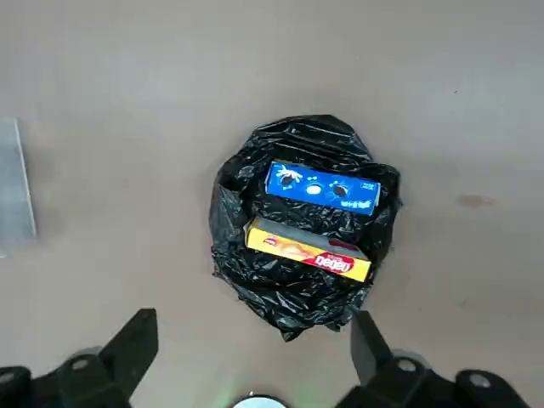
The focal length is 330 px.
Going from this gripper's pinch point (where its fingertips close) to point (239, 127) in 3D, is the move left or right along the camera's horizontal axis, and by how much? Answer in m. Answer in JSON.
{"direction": "left", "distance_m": 0.050}

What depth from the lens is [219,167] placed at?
580 millimetres

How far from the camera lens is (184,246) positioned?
621mm

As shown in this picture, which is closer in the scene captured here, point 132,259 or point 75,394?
point 75,394

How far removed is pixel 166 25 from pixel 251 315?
0.54 m

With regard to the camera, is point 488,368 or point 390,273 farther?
point 488,368

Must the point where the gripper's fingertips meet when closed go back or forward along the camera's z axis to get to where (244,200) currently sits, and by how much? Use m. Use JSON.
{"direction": "forward", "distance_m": 0.408}

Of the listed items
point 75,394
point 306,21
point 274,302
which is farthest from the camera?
point 274,302

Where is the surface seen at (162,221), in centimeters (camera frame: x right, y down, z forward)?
(-20.5, 2.4, 60.9)

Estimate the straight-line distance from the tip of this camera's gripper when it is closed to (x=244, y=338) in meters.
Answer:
0.56

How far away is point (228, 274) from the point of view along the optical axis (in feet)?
1.97

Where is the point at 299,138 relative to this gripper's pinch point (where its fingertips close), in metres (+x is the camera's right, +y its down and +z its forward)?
(0.050, -0.163, 0.377)

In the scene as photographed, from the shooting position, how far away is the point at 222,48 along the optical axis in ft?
1.74

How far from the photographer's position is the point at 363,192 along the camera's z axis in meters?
0.52

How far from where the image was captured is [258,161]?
21.12 inches

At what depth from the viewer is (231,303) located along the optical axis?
650 millimetres

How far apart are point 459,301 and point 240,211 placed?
1.514 ft

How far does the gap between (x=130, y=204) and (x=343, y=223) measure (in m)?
0.39

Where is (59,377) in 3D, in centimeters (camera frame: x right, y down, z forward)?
(-6.0, 4.8, 9.2)

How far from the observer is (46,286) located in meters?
0.65

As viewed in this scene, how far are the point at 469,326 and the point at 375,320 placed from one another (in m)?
0.19

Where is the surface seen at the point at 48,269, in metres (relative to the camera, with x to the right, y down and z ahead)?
(-0.441, 0.120, 0.642)

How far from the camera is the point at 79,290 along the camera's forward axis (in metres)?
0.65

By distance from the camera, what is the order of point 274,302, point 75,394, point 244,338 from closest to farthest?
point 75,394 < point 274,302 < point 244,338

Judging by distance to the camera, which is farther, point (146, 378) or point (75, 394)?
point (146, 378)

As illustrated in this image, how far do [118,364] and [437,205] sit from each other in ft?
1.95

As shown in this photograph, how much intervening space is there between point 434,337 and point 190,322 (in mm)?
493
